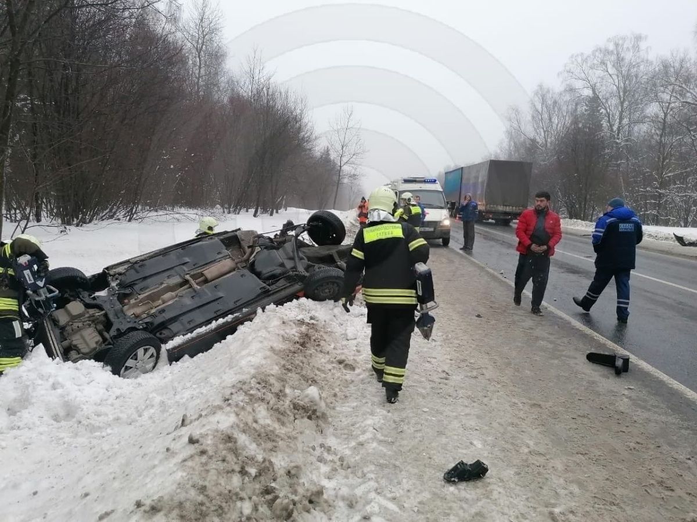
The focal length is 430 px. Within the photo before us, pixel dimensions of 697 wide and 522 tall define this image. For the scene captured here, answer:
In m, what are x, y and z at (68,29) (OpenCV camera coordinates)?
(-6.54, -5.41, 10.10)

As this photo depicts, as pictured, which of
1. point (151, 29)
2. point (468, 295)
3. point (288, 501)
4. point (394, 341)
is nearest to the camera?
point (288, 501)

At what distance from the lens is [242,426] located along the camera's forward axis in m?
2.76

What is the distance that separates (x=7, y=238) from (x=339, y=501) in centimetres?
1047

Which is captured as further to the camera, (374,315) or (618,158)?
(618,158)

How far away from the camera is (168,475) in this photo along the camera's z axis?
90.3 inches

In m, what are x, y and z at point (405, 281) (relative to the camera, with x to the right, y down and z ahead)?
(0.48, 0.17, 3.66)

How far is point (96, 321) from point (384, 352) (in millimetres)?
3094

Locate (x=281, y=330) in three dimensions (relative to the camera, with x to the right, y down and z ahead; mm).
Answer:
(-693, 717, 4461)

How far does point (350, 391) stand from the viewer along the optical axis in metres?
3.80

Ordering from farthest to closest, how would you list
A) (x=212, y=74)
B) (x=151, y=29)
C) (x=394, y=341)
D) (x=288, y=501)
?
(x=212, y=74), (x=151, y=29), (x=394, y=341), (x=288, y=501)

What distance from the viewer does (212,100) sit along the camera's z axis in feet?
86.3

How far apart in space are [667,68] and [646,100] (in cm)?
608

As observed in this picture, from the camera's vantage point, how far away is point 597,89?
38531 mm

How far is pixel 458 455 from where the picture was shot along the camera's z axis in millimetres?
2967

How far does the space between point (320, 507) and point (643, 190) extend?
3708cm

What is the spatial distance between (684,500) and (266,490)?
250 centimetres

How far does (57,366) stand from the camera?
12.8ft

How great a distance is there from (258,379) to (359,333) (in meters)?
1.93

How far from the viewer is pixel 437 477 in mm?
2734

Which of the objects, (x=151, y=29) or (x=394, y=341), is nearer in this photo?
(x=394, y=341)

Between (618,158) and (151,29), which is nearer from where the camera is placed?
(151,29)

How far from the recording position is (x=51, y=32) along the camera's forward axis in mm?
9352
